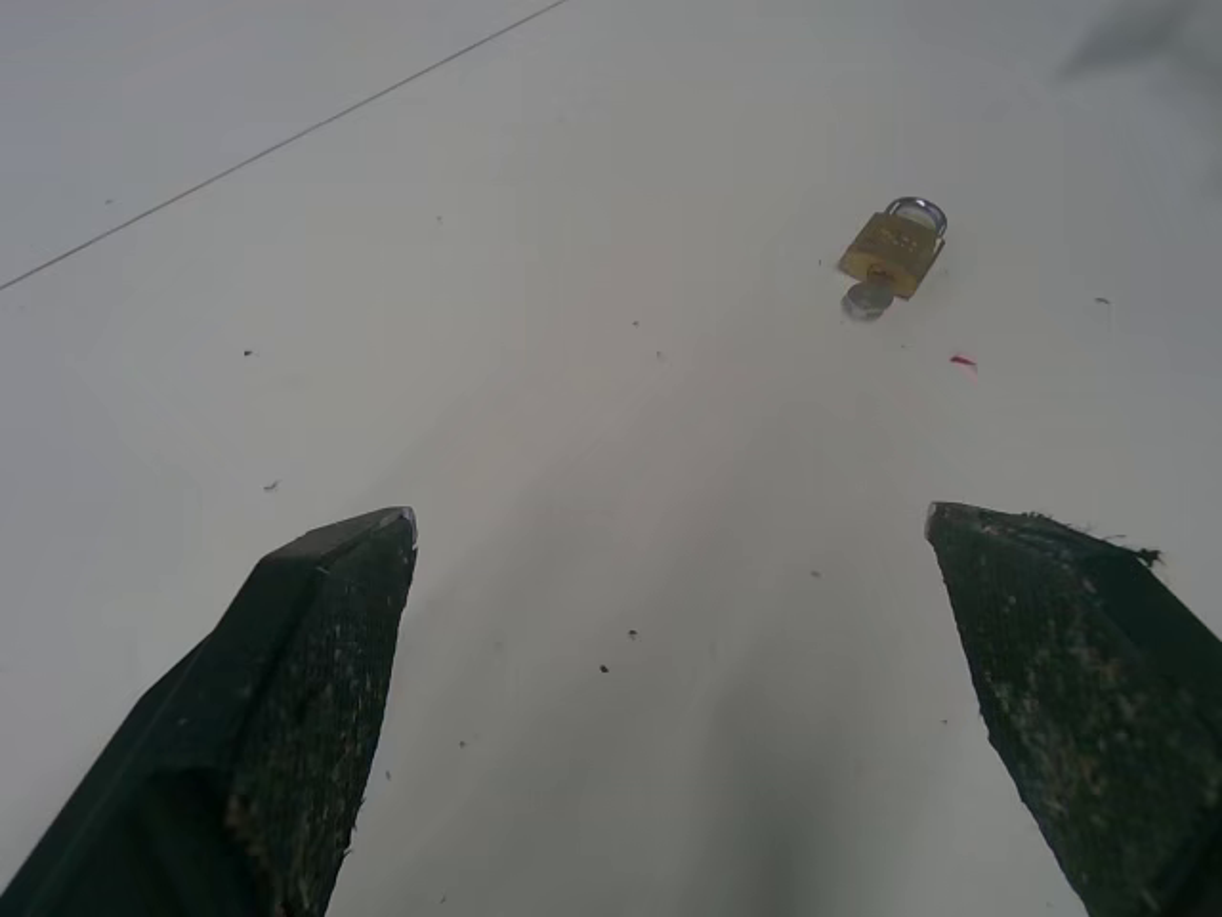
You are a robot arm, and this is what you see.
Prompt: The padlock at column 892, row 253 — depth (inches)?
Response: 9 in

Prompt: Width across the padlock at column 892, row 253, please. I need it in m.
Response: 0.02 m

